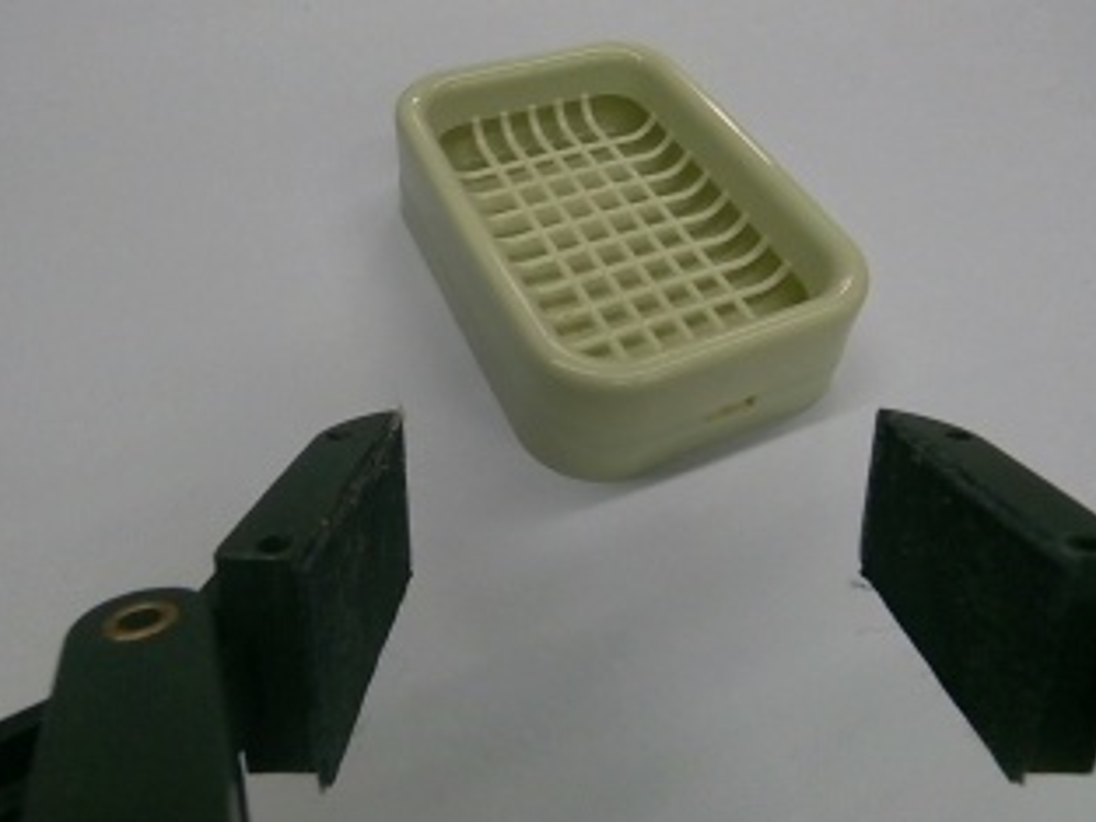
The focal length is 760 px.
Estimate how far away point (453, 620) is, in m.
0.15
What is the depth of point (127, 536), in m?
0.16
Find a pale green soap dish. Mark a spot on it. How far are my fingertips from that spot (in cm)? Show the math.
Where the fingertips would meet: at (621, 470), depth ≈ 11.4 cm
Pale green soap dish: at (653, 274), depth ≈ 19.7 cm
Ahead = object depth - fingertip depth = 19.7 - 11.4 = 8.3 cm
Right of the fingertips ≈ 1.5 cm
Down from the fingertips ≈ -4.5 cm
Total distance = √(ahead² + right² + down²) = √(8.3² + 1.5² + (-4.5)²) = 9.6 cm
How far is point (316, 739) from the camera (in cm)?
7.1
